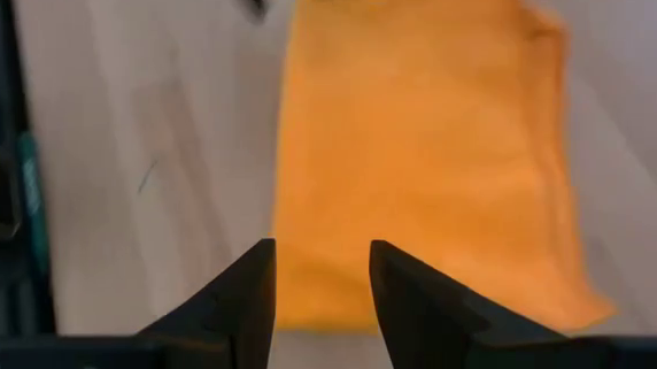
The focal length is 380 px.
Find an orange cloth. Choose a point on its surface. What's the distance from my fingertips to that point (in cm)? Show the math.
Where the fingertips would meet: at (332, 254), depth ≈ 10.9 cm
Orange cloth: at (422, 163), depth ≈ 21.1 cm
Forward = object depth − fingertip depth = 21.1 − 10.9 = 10.2 cm
Right of the fingertips ≈ 6.1 cm
Down from the fingertips ≈ -3.4 cm
Total distance = √(forward² + right² + down²) = √(10.2² + 6.1² + (-3.4)²) = 12.4 cm
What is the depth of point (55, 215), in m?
0.210
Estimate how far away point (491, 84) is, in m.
0.222
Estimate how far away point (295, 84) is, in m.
0.228
